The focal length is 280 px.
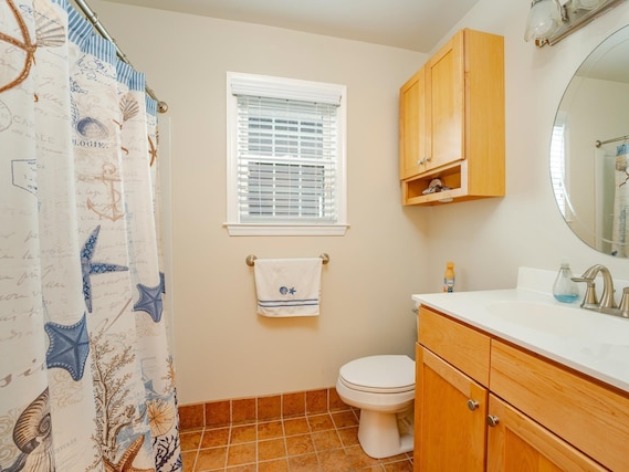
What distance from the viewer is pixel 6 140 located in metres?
0.56

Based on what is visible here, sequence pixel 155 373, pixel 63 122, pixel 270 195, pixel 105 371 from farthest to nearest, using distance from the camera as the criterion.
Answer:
pixel 270 195 > pixel 155 373 > pixel 105 371 > pixel 63 122

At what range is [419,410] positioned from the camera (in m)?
1.12

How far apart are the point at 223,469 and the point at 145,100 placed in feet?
5.74

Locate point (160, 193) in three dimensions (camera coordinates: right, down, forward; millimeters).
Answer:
(-851, -234, 1573)

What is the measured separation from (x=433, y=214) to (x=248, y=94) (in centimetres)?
142

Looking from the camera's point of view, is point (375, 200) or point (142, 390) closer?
point (142, 390)

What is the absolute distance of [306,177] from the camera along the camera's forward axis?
179cm

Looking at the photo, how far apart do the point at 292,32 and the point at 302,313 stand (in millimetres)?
1731

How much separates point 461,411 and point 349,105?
1704mm

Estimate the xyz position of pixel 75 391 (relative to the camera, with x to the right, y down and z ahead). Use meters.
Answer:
(-0.60, 0.39, 0.72)

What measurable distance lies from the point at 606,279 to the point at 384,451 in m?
1.26

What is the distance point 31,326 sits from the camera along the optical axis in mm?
578

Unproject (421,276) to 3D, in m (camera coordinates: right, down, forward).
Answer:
(0.76, 0.29, 1.92)

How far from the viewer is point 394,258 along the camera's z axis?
1.88 m

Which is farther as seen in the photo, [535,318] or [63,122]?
[535,318]

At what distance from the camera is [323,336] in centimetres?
179

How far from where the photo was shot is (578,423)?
558 mm

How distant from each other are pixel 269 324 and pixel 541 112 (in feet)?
5.75

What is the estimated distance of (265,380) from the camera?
175 cm

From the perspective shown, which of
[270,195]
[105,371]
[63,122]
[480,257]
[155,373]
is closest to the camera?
[63,122]

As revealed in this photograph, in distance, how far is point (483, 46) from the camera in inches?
49.9

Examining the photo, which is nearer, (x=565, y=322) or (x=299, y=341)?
(x=565, y=322)
